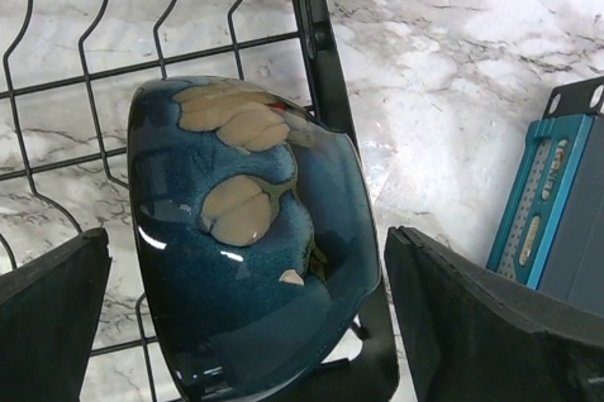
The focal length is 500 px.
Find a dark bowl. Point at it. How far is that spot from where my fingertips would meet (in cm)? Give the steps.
Where the fingertips would meet: pixel (250, 240), depth ≈ 14.9 cm
Dark bowl: pixel (256, 231), depth ≈ 13.3 cm
Forward = object depth - fingertip depth = 13.3 - 14.9 = -1.6 cm
Right of the fingertips ≈ 0.2 cm
Down from the fingertips ≈ -0.4 cm
Total distance = √(forward² + right² + down²) = √((-1.6)² + 0.2² + (-0.4)²) = 1.7 cm
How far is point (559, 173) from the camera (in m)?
0.233
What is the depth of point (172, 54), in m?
0.257
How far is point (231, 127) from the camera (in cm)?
14.3
